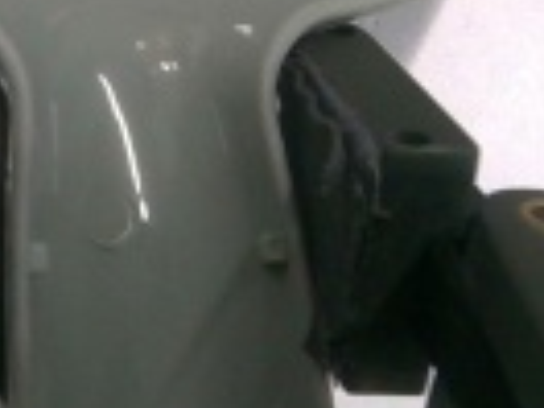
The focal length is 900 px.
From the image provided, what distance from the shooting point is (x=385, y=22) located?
15.5 centimetres

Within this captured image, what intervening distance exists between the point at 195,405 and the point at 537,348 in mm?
31

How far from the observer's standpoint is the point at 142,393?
0.086 meters

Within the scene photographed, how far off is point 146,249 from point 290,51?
0.028 metres

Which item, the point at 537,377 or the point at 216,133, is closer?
the point at 537,377

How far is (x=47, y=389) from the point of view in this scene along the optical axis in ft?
0.279

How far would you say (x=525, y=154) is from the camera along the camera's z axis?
0.543ft

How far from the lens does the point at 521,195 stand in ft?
0.291

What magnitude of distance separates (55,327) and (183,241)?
1.6 cm

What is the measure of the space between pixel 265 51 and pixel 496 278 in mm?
37

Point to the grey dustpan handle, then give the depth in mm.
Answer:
(150, 352), 87 mm

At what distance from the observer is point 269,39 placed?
4.03 inches

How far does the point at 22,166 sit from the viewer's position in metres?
0.088

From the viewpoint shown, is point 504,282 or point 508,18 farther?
point 508,18

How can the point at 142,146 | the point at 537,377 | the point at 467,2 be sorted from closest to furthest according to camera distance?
1. the point at 537,377
2. the point at 142,146
3. the point at 467,2

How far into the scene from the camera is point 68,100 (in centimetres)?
9.4

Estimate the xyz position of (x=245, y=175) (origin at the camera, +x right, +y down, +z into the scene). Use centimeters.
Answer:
(-0.3, -0.3, 9.7)

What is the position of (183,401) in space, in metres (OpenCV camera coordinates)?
(-0.009, 0.019, 0.086)
